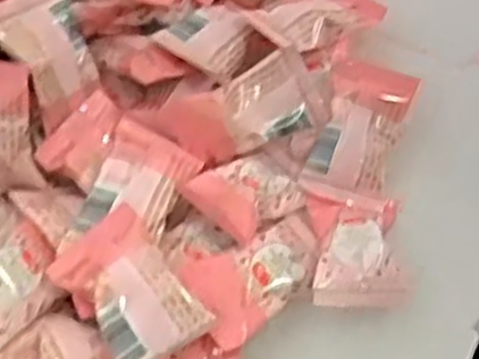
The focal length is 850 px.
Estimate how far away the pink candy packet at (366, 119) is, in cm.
39.8
